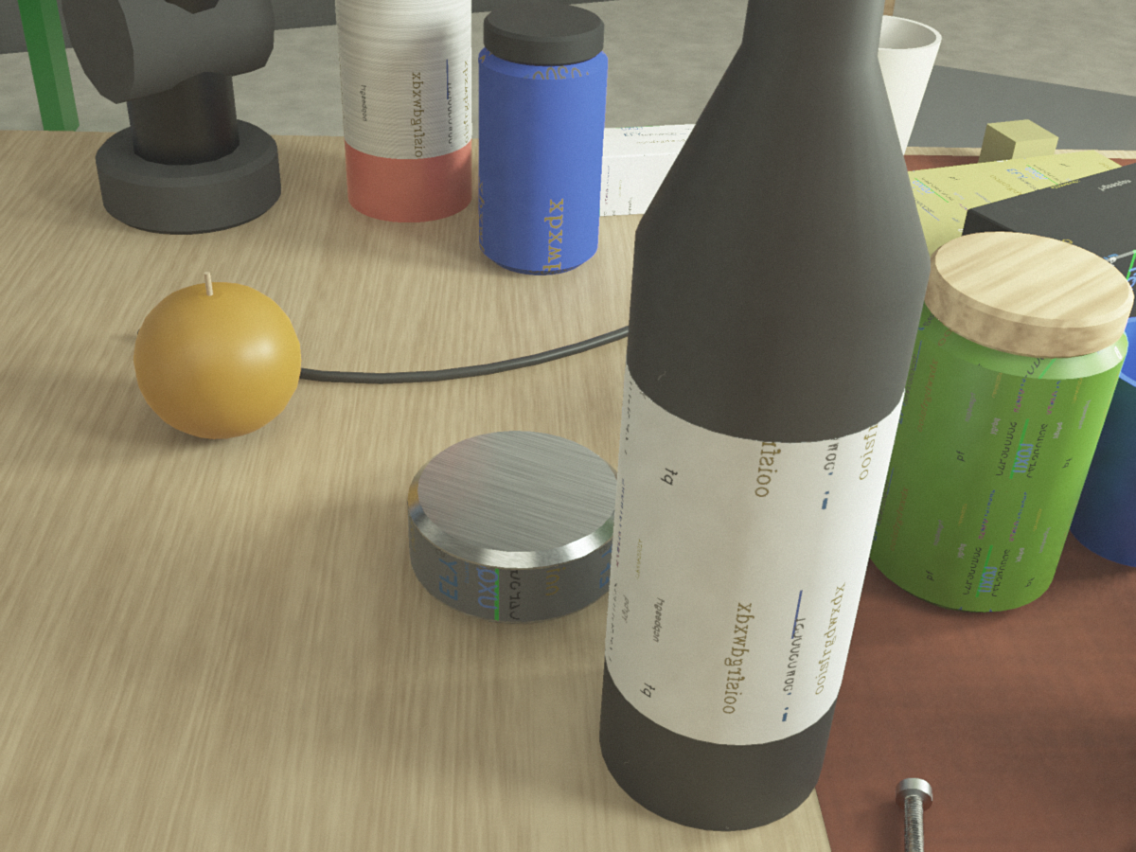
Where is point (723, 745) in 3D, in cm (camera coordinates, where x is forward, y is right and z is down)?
(38.5, 4.7, 9.5)

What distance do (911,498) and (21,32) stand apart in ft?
10.29

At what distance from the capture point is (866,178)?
0.30 metres

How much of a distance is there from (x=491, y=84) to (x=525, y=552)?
0.970ft

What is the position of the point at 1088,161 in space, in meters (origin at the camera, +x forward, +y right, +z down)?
(0.822, 0.332, -0.169)

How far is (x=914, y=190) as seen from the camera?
2.537ft

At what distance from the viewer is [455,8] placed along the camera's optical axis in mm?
708

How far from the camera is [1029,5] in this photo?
376.4 cm

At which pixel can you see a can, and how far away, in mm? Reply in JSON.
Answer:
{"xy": [513, 526], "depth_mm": 474}

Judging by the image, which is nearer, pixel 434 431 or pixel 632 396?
pixel 632 396

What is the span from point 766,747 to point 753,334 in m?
0.14

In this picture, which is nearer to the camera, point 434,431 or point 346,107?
point 434,431

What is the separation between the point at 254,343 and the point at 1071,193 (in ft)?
1.23

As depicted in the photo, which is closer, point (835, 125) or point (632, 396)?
point (835, 125)

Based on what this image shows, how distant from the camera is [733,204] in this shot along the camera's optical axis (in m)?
0.30

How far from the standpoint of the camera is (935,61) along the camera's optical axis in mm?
3310

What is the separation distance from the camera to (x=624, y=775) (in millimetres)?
415

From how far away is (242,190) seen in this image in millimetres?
738
